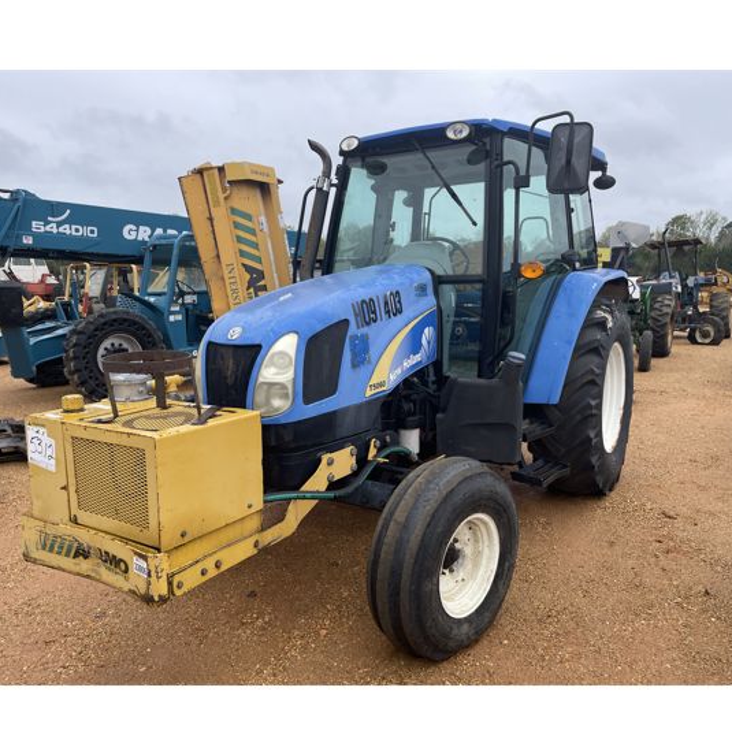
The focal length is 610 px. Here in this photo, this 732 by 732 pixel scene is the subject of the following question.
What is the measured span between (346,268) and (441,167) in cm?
79

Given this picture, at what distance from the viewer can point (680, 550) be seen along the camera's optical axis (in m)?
3.42

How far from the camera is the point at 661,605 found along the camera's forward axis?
289 centimetres

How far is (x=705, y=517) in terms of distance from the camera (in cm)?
385

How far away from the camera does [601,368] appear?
3.74m

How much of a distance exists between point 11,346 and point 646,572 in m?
7.81

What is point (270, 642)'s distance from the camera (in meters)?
2.67

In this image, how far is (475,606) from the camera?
261 centimetres

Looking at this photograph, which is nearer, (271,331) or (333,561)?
(271,331)

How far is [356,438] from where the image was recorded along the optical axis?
9.34 feet

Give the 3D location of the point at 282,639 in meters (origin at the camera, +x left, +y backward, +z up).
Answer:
(0.37, -2.69, -1.21)

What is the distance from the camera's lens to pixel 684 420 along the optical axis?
6.37m

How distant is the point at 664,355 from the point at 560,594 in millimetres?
9434

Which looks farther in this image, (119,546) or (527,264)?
(527,264)

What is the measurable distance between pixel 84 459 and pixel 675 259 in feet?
61.0

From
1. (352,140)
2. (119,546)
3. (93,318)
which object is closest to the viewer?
(119,546)

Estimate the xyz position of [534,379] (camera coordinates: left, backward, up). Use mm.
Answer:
(-966, -3524, -79)

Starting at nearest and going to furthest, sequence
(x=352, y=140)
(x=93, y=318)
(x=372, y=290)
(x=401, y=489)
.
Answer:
(x=401, y=489)
(x=372, y=290)
(x=352, y=140)
(x=93, y=318)

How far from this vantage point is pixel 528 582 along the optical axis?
123 inches

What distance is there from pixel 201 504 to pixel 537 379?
2.13 m

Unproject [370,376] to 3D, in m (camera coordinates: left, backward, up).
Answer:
(-0.02, -2.83, -0.05)

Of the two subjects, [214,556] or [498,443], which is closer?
[214,556]

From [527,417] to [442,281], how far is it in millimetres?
1001
